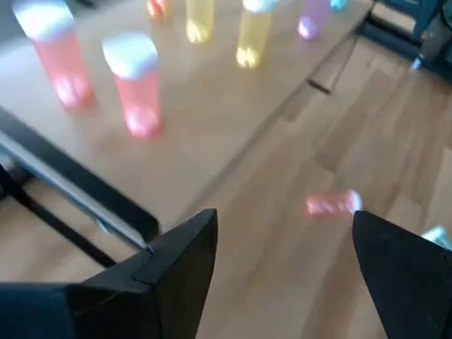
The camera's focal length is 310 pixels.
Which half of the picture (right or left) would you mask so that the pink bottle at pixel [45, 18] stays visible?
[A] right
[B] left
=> A
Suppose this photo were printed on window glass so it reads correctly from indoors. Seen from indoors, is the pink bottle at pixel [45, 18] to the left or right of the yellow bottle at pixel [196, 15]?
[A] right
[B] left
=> B
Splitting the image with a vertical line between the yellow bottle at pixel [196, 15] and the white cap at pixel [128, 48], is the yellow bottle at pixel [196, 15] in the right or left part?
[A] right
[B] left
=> A
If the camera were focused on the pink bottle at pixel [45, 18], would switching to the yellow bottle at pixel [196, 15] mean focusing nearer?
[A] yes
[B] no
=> B
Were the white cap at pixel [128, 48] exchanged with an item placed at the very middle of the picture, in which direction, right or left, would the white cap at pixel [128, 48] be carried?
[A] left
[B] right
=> B
